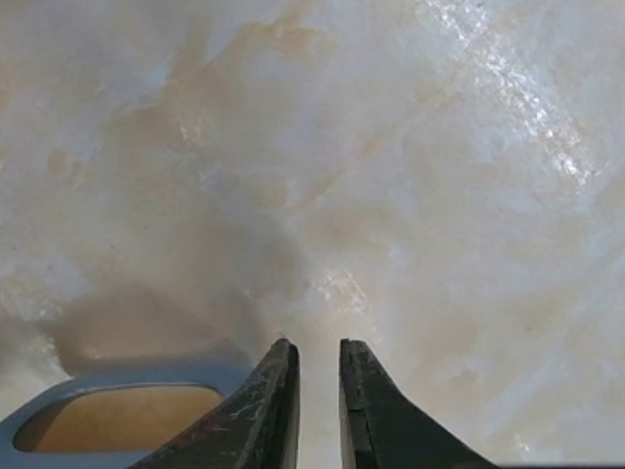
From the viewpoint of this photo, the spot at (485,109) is 16.1cm away.
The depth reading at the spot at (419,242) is 17.3cm.
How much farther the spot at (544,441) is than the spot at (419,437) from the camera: 11.0cm.
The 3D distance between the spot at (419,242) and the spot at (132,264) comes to 7.5cm.
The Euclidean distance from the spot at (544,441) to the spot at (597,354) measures 3.3cm.
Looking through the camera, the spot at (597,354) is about 18.7cm away.
